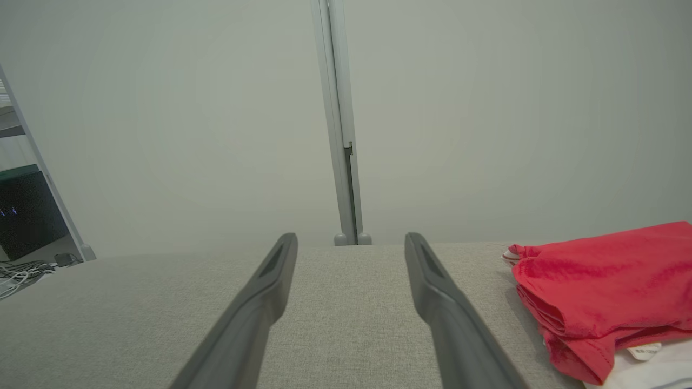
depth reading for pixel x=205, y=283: 36.5 centimeters.
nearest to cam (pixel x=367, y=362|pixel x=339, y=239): Pixel x=367, y=362.
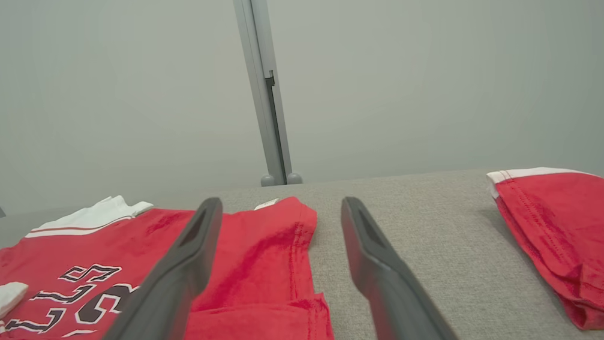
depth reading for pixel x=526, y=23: 58.8 centimeters.
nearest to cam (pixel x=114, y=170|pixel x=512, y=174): Pixel x=512, y=174.
